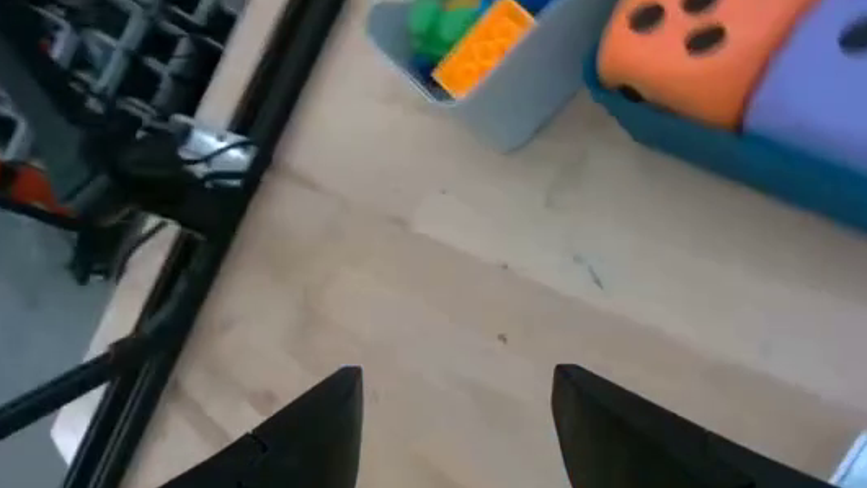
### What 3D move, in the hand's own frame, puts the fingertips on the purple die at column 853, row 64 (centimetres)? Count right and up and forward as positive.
[16.3, 6.9, 12.5]

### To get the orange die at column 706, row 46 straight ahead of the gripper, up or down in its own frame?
up

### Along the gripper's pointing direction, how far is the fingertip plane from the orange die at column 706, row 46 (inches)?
6.5

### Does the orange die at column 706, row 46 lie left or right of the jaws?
right

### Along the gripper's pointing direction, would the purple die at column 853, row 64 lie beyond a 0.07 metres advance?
Yes

